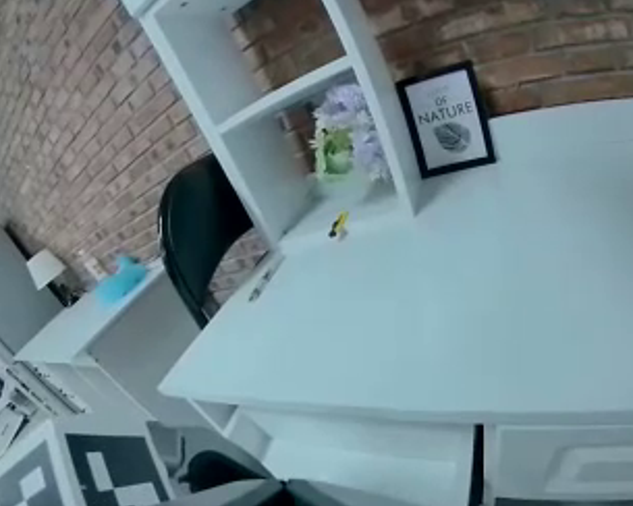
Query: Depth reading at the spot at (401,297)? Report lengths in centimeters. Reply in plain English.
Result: 33.2 centimetres, roughly.
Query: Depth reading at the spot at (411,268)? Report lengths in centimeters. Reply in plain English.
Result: 37.8 centimetres, roughly.
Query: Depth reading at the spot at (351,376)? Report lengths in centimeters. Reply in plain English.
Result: 25.7 centimetres, roughly.
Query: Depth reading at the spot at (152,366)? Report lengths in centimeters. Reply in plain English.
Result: 93.7 centimetres, roughly.
